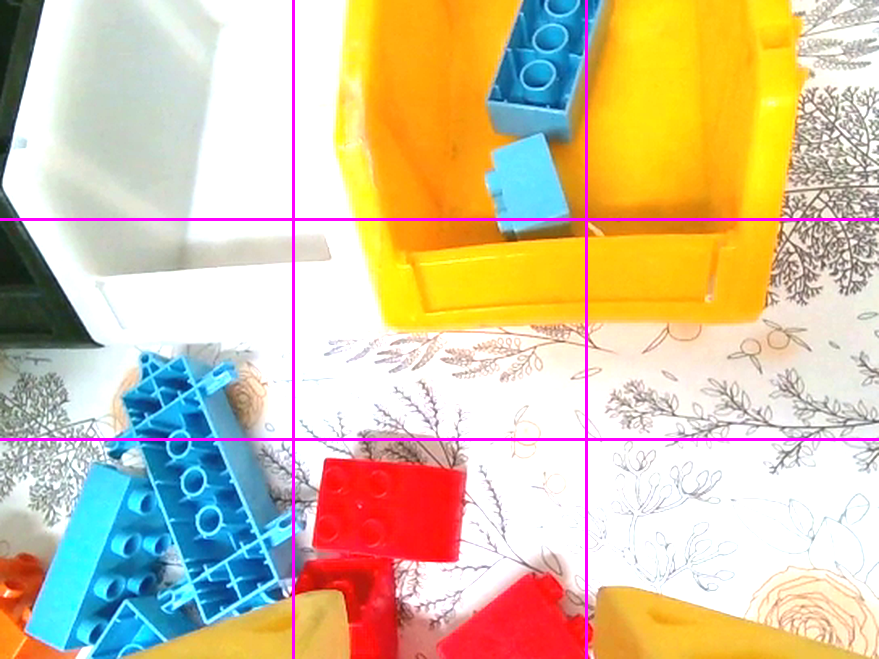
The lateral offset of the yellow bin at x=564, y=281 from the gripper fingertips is 3.1 centimeters to the right.
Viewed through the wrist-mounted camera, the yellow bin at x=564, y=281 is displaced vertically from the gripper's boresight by 1.5 centimeters up.
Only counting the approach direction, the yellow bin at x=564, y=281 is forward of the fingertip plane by 12.1 centimeters.
